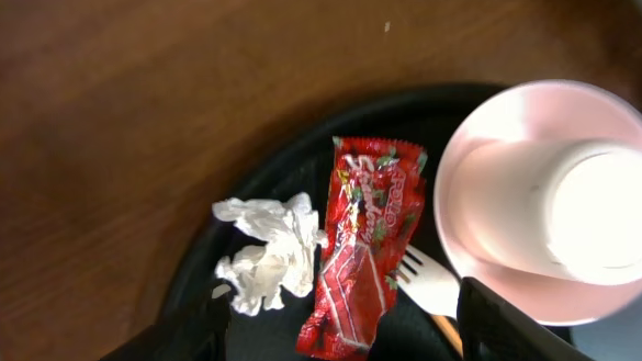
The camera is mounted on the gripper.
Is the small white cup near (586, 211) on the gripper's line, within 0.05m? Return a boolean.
false
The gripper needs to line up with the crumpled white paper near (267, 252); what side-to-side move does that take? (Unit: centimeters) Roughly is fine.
Around 5cm to the left.
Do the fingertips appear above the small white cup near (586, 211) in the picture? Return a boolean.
False.
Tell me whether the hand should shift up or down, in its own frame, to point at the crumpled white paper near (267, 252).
The gripper should go down.
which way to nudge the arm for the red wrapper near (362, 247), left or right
Right, that's it.
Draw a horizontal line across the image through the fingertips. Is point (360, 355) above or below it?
Point (360, 355) appears below the fingertips in the image.
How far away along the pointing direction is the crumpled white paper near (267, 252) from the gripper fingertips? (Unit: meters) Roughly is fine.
0.09m.
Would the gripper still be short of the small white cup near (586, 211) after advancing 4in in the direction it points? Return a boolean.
false
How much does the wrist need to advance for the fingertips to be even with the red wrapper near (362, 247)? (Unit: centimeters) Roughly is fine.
Around 10cm forward.
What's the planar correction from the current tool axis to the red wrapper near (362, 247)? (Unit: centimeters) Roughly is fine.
Go 1cm to the right and 6cm down.
